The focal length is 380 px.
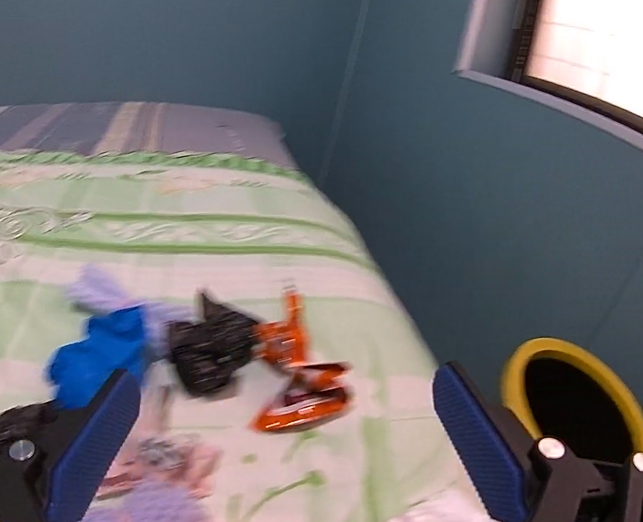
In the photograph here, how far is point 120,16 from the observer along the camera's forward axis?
118.1cm

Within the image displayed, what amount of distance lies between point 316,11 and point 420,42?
23.85 inches

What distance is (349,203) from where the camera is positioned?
5.093 feet

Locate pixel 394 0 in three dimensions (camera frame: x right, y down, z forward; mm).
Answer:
(307, -1007, 1208)

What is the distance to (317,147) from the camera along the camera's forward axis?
1766 mm

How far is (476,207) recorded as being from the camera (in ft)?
2.811

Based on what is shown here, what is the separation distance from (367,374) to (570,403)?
0.372 m

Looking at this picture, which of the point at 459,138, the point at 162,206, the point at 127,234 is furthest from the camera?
the point at 459,138

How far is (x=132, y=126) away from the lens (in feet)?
3.540

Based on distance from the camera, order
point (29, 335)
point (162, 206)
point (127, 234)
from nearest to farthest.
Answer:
point (29, 335) → point (127, 234) → point (162, 206)

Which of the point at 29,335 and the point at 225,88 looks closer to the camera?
the point at 29,335

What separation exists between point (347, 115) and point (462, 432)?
165.4 centimetres

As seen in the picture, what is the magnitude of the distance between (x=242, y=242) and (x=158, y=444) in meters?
0.338

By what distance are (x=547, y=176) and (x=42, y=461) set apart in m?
0.817

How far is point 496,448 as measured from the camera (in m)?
0.074

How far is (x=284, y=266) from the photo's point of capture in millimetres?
502

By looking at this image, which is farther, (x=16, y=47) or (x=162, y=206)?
(x=16, y=47)

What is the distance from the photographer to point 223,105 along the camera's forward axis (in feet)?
5.050

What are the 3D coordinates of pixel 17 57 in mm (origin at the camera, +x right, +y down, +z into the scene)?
(-1316, -923, 1092)

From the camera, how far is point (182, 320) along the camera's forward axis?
34.5cm

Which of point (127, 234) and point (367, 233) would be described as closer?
point (127, 234)

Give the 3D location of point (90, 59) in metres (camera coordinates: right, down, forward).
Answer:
(-0.966, -0.879, 1.239)

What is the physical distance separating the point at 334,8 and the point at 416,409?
5.392ft
